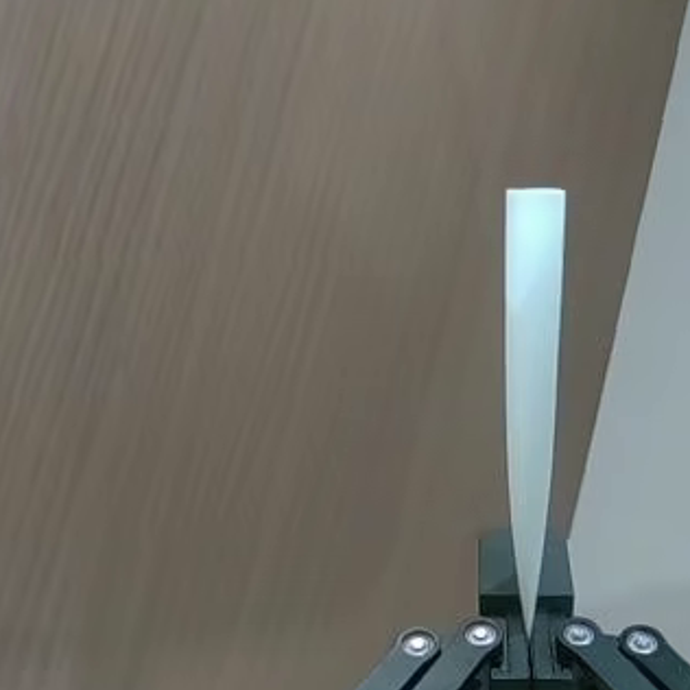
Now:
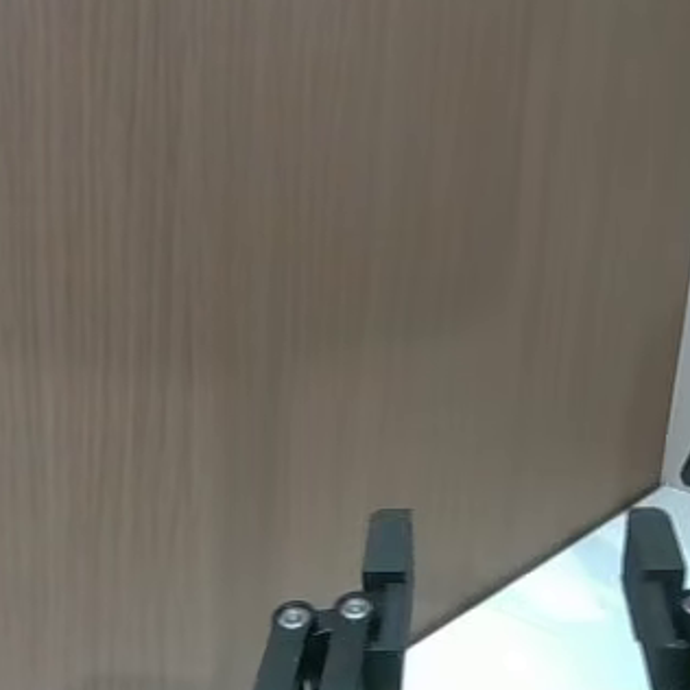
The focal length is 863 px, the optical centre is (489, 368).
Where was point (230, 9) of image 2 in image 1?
[170, 346]
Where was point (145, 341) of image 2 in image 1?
[4, 638]
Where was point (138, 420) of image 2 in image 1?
out of view
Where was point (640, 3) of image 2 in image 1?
hidden
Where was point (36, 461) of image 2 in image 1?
out of view
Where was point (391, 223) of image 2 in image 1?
[272, 543]
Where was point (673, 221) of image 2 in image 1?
hidden
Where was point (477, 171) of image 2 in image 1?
[360, 501]
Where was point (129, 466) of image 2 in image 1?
out of view
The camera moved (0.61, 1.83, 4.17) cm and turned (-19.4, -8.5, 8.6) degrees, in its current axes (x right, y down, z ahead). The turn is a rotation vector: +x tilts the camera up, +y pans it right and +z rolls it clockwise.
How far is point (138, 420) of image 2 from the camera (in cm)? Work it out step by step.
In image 1: out of view, so can't triangulate
Depth ≈ 33.6 cm
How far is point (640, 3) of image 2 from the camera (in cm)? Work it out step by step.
In image 1: hidden, so can't triangulate
Depth ≈ 60.2 cm
